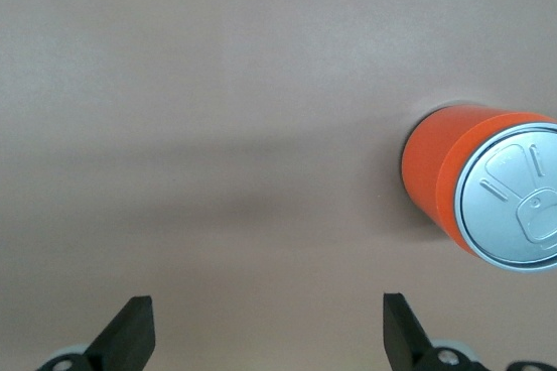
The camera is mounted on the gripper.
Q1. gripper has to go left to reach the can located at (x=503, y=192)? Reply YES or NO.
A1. NO.

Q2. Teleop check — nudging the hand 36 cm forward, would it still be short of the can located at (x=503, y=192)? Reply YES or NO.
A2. NO.

